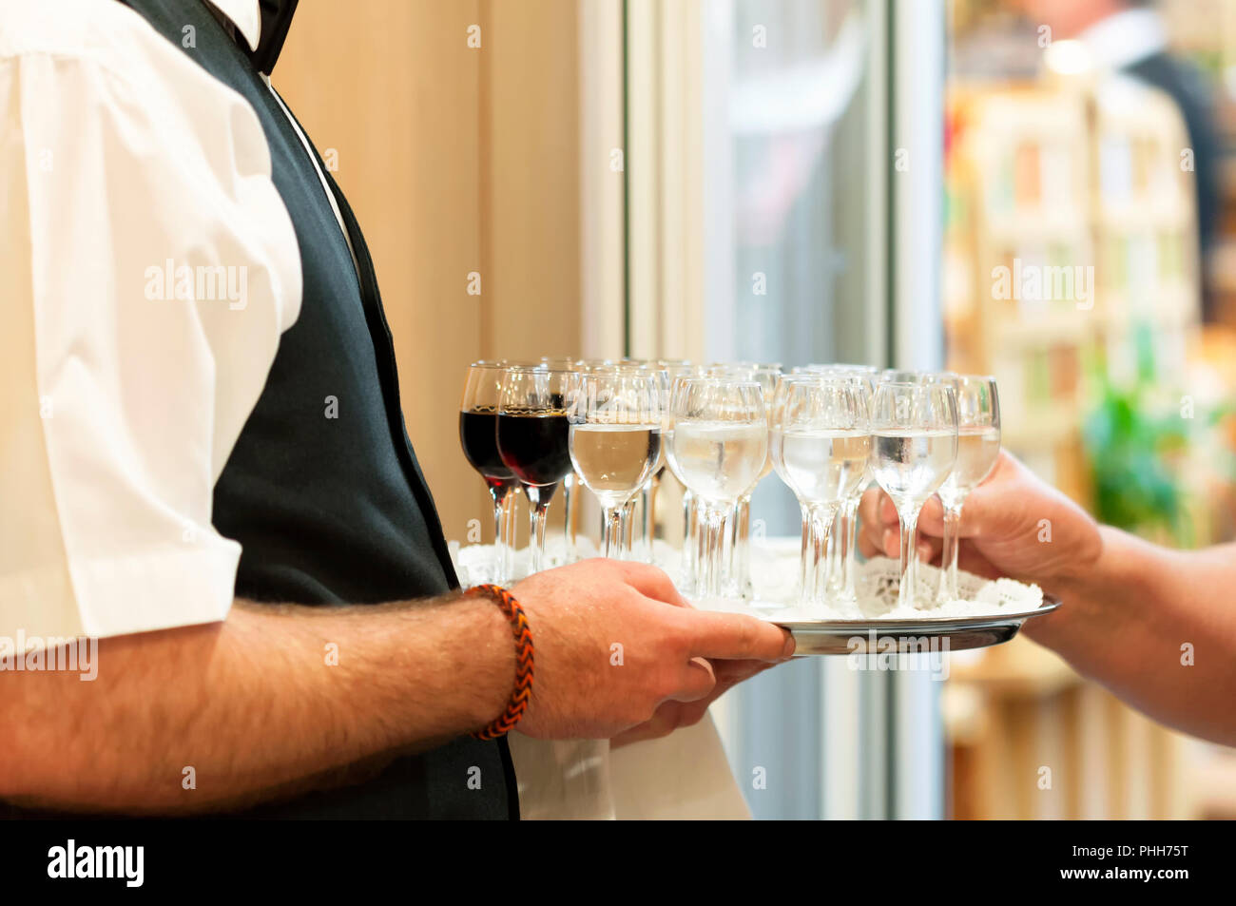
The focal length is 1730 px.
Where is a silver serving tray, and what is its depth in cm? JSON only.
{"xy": [909, 633], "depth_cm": 82.2}
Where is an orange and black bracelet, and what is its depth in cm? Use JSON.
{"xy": [520, 659], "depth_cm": 75.2}
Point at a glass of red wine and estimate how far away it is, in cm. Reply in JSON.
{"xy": [487, 449], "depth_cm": 89.8}
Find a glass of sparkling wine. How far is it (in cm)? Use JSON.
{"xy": [820, 456], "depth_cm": 83.3}
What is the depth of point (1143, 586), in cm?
106.4
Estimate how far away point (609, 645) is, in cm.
76.6
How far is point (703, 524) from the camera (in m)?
0.87
